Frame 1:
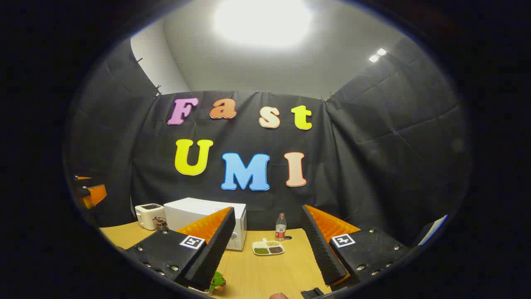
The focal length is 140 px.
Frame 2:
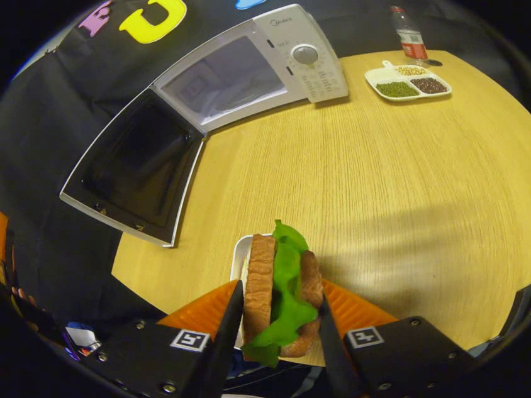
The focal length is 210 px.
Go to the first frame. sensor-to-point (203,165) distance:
0.91 m
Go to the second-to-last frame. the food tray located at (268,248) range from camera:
0.53 m
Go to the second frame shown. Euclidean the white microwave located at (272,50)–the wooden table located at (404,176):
0.32 m
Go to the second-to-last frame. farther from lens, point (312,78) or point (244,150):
point (312,78)
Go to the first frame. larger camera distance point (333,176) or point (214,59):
point (214,59)
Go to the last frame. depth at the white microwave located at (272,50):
0.27 m
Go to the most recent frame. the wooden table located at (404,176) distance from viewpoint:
0.22 m
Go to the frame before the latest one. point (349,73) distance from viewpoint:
1.62 m
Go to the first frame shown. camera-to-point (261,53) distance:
1.57 m
